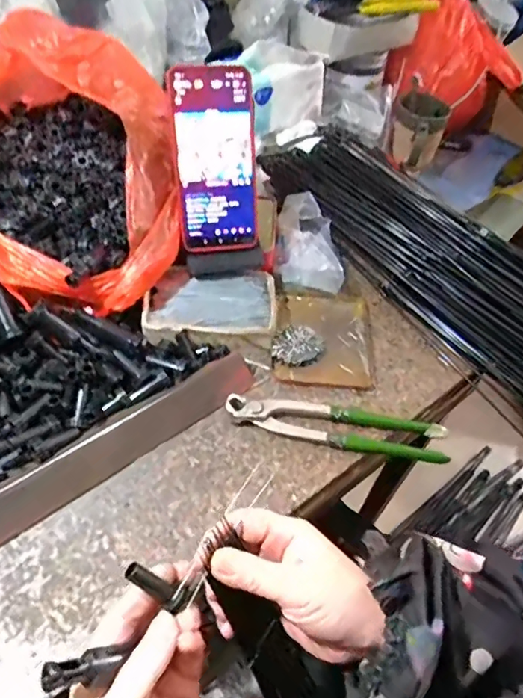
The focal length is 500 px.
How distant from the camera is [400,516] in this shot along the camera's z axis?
3.999ft

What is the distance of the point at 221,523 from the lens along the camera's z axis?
302 millimetres

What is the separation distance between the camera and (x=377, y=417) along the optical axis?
1.514ft

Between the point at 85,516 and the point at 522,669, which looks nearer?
the point at 522,669

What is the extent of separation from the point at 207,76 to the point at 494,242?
0.345 m

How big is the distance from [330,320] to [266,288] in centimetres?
7.8

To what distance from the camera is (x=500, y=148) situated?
3.331ft

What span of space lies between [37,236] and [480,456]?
1.262 meters

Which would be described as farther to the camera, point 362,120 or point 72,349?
point 362,120

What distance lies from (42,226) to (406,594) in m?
0.424

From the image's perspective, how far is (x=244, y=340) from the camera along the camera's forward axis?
48.8 cm

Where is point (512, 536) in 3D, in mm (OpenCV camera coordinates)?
(627, 468, 1254)

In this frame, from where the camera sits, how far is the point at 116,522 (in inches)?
15.20

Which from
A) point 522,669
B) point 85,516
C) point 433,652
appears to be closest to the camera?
point 433,652

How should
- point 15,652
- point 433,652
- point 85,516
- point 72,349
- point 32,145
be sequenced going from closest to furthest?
point 433,652 → point 15,652 → point 85,516 → point 72,349 → point 32,145

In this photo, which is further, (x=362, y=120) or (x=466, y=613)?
(x=362, y=120)

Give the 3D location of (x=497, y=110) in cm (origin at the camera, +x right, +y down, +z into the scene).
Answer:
(43.3, -43.9, 92.1)

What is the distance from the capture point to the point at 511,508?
4.164ft

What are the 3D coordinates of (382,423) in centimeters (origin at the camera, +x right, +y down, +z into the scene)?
(11.0, 6.8, 45.8)

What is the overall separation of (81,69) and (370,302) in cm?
36.8

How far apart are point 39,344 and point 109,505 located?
155 mm

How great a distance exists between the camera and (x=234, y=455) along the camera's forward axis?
1.423 feet

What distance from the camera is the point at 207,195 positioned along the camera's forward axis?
48.8 cm
